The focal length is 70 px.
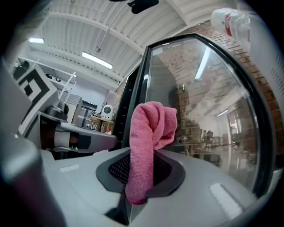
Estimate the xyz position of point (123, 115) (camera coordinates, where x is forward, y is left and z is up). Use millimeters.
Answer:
(534, 159, -17)

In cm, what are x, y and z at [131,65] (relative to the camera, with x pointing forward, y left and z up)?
(222.0, 42.6, 188.1)

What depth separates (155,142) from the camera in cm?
9.0

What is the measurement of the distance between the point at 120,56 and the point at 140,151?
2871mm

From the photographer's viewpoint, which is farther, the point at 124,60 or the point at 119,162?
the point at 124,60

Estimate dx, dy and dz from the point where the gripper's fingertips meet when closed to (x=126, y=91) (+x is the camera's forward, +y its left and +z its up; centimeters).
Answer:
(49.6, 14.3, 26.8)

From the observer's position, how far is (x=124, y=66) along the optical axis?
91.03 inches

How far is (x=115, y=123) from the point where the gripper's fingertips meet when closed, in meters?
0.43

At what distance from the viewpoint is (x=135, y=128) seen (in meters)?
0.09

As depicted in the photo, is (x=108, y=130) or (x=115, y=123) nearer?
(x=115, y=123)

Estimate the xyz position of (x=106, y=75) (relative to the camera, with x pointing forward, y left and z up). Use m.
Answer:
(2.681, 1.670, 1.826)

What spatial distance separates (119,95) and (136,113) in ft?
7.28

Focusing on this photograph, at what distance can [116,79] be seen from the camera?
2899 mm

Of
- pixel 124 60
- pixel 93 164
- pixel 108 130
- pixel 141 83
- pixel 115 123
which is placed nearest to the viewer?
pixel 93 164

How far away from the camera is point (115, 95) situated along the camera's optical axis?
2.62 m

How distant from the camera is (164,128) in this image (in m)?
0.10

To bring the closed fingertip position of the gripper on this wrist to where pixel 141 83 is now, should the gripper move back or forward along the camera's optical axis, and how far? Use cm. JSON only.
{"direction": "forward", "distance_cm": 11.3}

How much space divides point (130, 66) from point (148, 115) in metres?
2.92

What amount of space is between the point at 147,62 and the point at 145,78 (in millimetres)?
125

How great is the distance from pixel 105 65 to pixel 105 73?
0.91m

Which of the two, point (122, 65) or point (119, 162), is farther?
point (122, 65)

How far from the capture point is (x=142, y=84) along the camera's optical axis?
21.6 centimetres

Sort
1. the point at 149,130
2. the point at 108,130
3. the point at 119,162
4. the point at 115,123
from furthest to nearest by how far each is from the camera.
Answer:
1. the point at 108,130
2. the point at 115,123
3. the point at 149,130
4. the point at 119,162

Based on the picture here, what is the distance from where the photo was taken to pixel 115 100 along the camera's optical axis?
2342 mm

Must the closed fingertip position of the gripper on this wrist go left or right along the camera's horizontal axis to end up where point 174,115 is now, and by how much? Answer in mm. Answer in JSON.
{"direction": "right", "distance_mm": 58}

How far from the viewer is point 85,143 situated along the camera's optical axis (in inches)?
2.62

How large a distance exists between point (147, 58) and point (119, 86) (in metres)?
2.61
